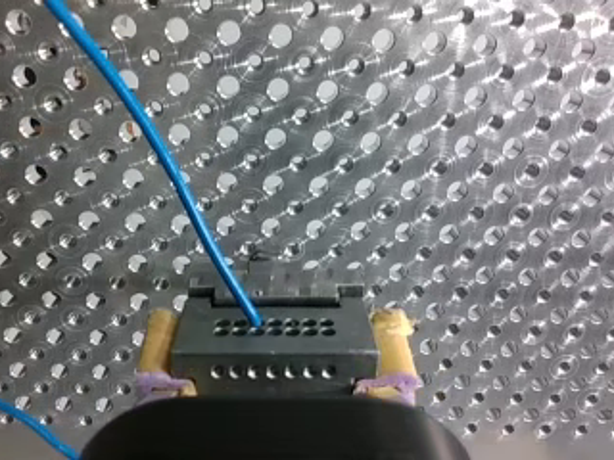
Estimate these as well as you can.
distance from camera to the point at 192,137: 0.237 metres
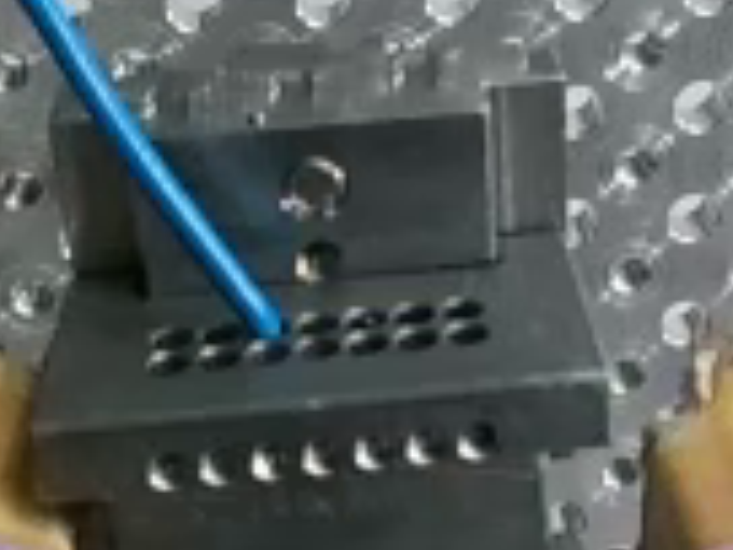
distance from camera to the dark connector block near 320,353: 0.130 metres
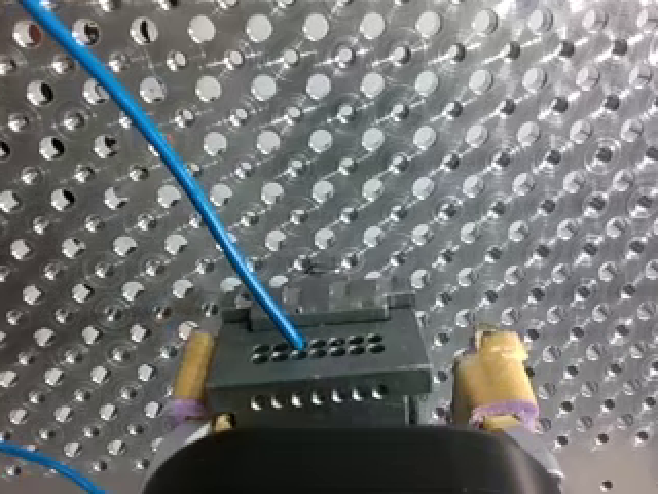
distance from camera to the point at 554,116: 0.235 metres
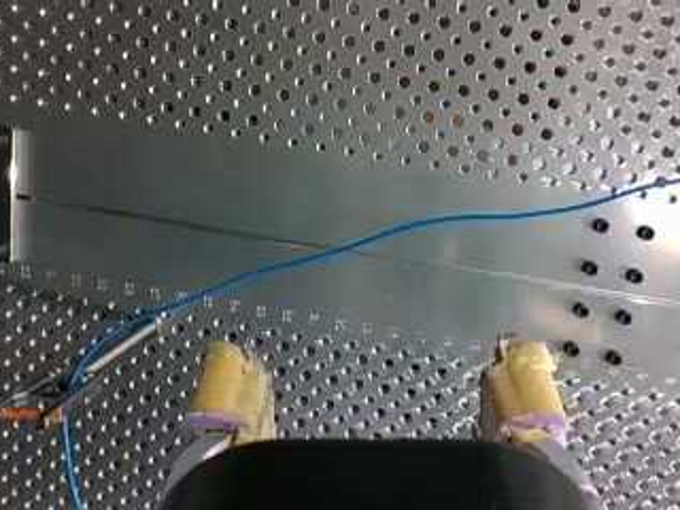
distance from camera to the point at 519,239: 0.440 metres
